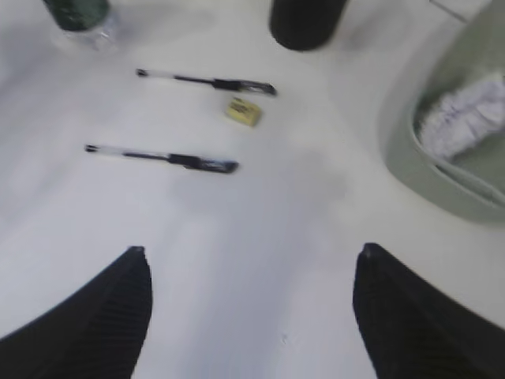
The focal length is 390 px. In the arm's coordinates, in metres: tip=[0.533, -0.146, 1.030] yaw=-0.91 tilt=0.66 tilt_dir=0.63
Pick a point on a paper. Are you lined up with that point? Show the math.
Paper: pixel (466, 119)
Spot straight below the gripper: (239, 263)
Error right in the picture ~ 0.210 m
Error up in the picture ~ 0.129 m
Picture right, in the arm's axes = (cos(yaw), sin(yaw)) = (cos(-0.91), sin(-0.91)) = (0.614, -0.790)
Picture up, in the arm's axes = (-sin(yaw), cos(yaw)) = (0.790, 0.614)
Move = error right * picture right + error up * picture up = 0.210 * (0.614, -0.790) + 0.129 * (0.790, 0.614) = (0.231, -0.087) m
Target = tip + move = (0.533, -0.146) + (0.231, -0.087) = (0.764, -0.233) m
Distance to move = sqrt(0.231**2 + (-0.087)**2) = 0.247 m
Lined up (within 0.02 m)? 0.247 >= 0.02, so no
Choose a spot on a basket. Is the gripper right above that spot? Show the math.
Basket: pixel (442, 170)
Spot straight below the gripper: (239, 263)
Error right in the picture ~ 0.159 m
Error up in the picture ~ 0.070 m
Picture right, in the arm's axes = (cos(yaw), sin(yaw)) = (cos(-0.91), sin(-0.91)) = (0.614, -0.790)
Picture up, in the arm's axes = (-sin(yaw), cos(yaw)) = (0.790, 0.614)
Move = error right * picture right + error up * picture up = 0.159 * (0.614, -0.790) + 0.070 * (0.790, 0.614) = (0.153, -0.083) m
Target = tip + move = (0.533, -0.146) + (0.153, -0.083) = (0.686, -0.229) m
Distance to move = sqrt(0.153**2 + (-0.083)**2) = 0.174 m
Lined up (within 0.02 m)? 0.174 >= 0.02, so no
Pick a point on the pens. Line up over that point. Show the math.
Pens: pixel (161, 156)
Spot straight below the gripper: (239, 263)
Error right in the picture ~ -0.080 m
Error up in the picture ~ 0.106 m
Picture right, in the arm's axes = (cos(yaw), sin(yaw)) = (cos(-0.91), sin(-0.91)) = (0.614, -0.790)
Picture up, in the arm's axes = (-sin(yaw), cos(yaw)) = (0.790, 0.614)
Move = error right * picture right + error up * picture up = -0.080 * (0.614, -0.790) + 0.106 * (0.790, 0.614) = (0.035, 0.128) m
Target = tip + move = (0.533, -0.146) + (0.035, 0.128) = (0.568, -0.018) m
Distance to move = sqrt(0.035**2 + 0.128**2) = 0.133 m
Lined up already (within 0.02 m)? 0.133 >= 0.02, so no
